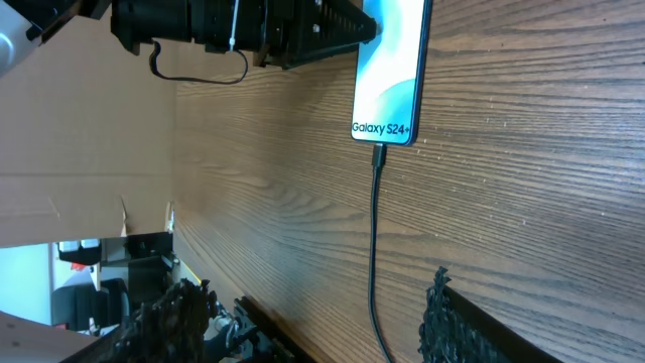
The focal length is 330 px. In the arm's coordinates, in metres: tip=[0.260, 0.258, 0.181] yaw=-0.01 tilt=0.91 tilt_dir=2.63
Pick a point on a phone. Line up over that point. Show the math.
Phone: pixel (392, 71)
Going straight down, the gripper lands at: (531, 226)
Error right in the image ≈ -0.111 m
Error up in the image ≈ 0.126 m
Image right, in the arm's axes = (cos(yaw), sin(yaw)) = (cos(-0.01), sin(-0.01)) = (1.000, -0.010)
Image up, in the arm's axes = (-sin(yaw), cos(yaw)) = (0.010, 1.000)
Move = error right * image right + error up * image up = -0.111 * (1.000, -0.010) + 0.126 * (0.010, 1.000) = (-0.110, 0.127) m
New position = tip + move = (0.260, 0.258) + (-0.110, 0.127) = (0.150, 0.385) m
Distance to move = sqrt((-0.110)^2 + 0.127^2) = 0.168 m
Already lined up (within 0.02 m)? 0.168 >= 0.02, so no
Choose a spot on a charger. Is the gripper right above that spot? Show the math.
Charger: pixel (372, 242)
Going straight down, the gripper lands at: (531, 226)
Error right in the image ≈ -0.142 m
Error up in the image ≈ -0.036 m
Image right, in the arm's axes = (cos(yaw), sin(yaw)) = (cos(-0.01), sin(-0.01)) = (1.000, -0.010)
Image up, in the arm's axes = (-sin(yaw), cos(yaw)) = (0.010, 1.000)
Move = error right * image right + error up * image up = -0.142 * (1.000, -0.010) + (-0.036) * (0.010, 1.000) = (-0.142, -0.035) m
New position = tip + move = (0.260, 0.258) + (-0.142, -0.035) = (0.118, 0.223) m
Distance to move = sqrt((-0.142)^2 + (-0.035)^2) = 0.146 m
Lined up (within 0.02 m)? 0.146 >= 0.02, so no
